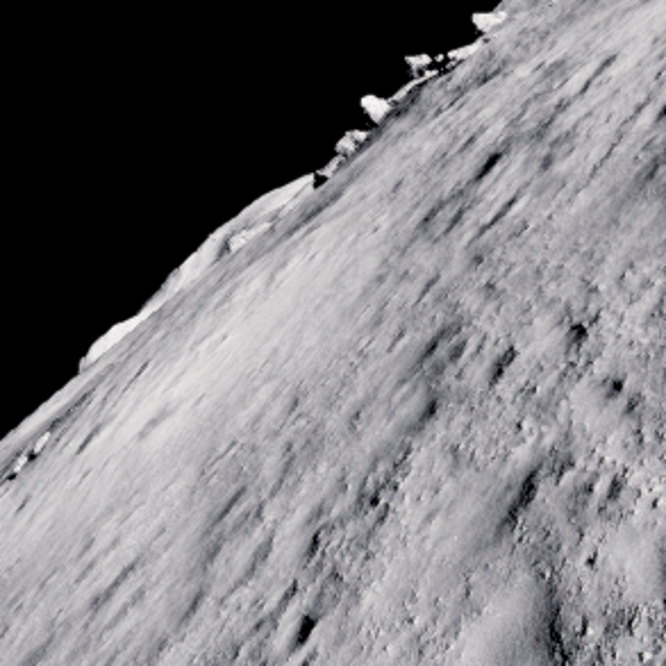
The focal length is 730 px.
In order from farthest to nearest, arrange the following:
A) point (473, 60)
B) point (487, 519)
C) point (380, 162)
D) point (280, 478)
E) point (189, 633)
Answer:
point (473, 60) → point (380, 162) → point (280, 478) → point (189, 633) → point (487, 519)

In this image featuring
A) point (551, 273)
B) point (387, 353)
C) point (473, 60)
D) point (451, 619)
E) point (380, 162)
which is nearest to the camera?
point (451, 619)

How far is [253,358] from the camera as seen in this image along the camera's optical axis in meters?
16.2

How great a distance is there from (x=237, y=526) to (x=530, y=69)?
21.4 m

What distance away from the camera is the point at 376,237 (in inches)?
702

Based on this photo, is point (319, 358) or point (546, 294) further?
point (319, 358)

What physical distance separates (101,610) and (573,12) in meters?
32.5

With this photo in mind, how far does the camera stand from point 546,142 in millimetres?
15443

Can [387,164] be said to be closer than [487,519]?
No

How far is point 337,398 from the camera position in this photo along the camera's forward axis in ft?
39.4

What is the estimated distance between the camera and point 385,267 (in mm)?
15663

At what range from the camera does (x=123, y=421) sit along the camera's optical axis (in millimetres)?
18111

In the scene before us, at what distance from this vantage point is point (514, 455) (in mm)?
7659

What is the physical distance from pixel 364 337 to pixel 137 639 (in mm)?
6090

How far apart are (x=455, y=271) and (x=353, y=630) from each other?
718 centimetres

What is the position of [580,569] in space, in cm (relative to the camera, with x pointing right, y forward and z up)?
(201, 592, -190)

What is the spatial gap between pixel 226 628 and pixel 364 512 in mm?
2224

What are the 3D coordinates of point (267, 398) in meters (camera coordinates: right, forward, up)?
(-1.27, 14.20, -1.26)

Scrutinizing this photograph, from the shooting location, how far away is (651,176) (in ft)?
34.6

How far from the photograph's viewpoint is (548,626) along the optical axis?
18.8 feet

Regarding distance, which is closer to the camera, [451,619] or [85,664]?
[451,619]

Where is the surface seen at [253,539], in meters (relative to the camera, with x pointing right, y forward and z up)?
(-1.10, 10.28, -2.87)

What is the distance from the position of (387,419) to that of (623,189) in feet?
16.4
